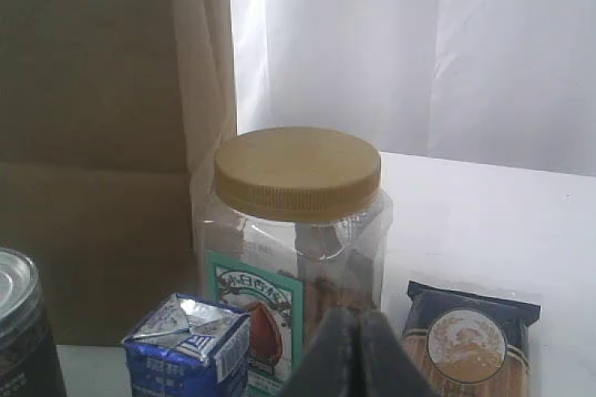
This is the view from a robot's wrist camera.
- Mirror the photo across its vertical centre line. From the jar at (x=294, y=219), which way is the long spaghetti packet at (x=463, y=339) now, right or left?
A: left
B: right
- A
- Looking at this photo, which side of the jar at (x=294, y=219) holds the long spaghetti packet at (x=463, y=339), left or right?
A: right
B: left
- A
